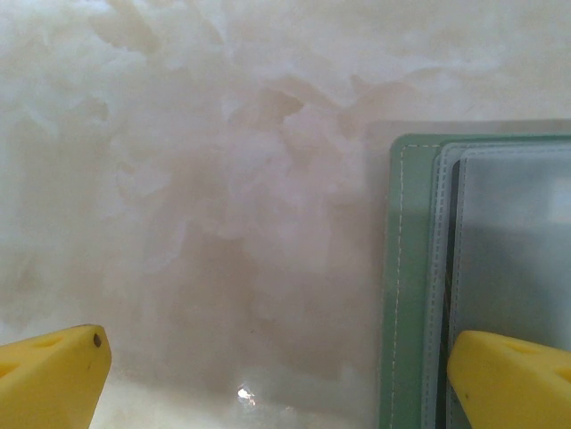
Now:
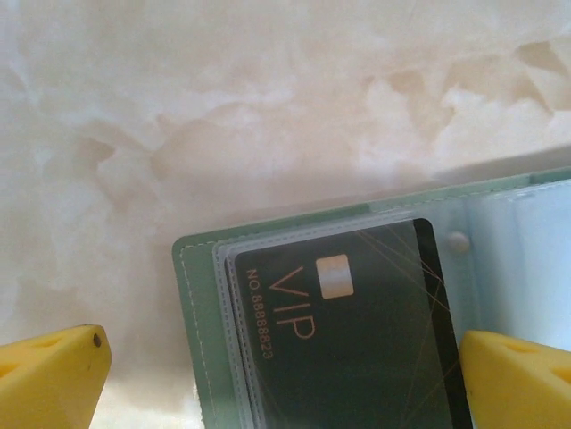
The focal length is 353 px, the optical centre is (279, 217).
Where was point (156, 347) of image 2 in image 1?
[321, 311]
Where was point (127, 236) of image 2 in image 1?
[305, 191]
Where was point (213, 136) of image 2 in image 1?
[409, 99]
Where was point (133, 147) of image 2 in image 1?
[323, 103]
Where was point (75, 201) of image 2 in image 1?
[255, 152]
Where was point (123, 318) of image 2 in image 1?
[289, 276]
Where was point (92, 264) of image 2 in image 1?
[264, 216]
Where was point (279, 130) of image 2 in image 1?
[482, 98]
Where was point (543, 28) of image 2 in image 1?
out of view
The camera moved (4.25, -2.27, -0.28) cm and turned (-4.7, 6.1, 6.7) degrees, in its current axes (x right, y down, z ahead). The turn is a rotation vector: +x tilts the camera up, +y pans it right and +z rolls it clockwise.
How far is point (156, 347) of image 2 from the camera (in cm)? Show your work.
In image 1: (321, 311)
Lens distortion: small
With the camera's turn undone = (321, 311) rotated by (4.7, -6.1, -6.7) degrees = (292, 277)
Disparity in x = 292 - 156 = 136 px
Pixels from centre = 292 - 279 = 13 px
Depth = (focal length * move right - pixels from centre * move ahead) / disparity = (353 * 4.25 - 13 * (-0.28)) / 136 = (1500.25 - (-3.64)) / 136 = 1503.89 / 136 = 11.1 cm
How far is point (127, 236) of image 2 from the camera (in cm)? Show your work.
In image 1: (305, 191)
Lens distortion: small
With the camera's turn undone = (305, 191) rotated by (4.7, -6.1, -6.7) degrees = (263, 161)
Disparity in x = 263 - 127 = 136 px
Pixels from centre = 263 - 279 = -16 px
Depth = (focal length * move right - pixels from centre * move ahead) / disparity = (353 * 4.25 - (-16) * (-0.28)) / 136 = (1500.25 - 4.48) / 136 = 1495.77 / 136 = 11.0 cm
